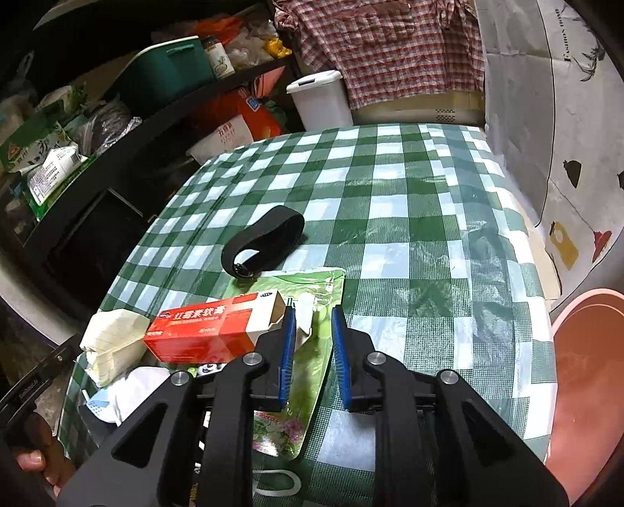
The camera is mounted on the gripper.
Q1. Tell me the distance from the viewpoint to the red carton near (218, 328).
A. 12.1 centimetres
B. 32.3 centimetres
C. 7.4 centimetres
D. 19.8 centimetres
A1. A

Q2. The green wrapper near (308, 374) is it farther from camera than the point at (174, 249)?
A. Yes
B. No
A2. B

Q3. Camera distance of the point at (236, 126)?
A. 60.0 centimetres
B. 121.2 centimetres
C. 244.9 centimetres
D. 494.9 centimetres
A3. A

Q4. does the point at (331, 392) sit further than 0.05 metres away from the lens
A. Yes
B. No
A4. A

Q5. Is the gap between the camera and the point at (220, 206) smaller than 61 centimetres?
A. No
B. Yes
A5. B

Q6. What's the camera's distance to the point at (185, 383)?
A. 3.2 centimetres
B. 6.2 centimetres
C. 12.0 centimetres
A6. B

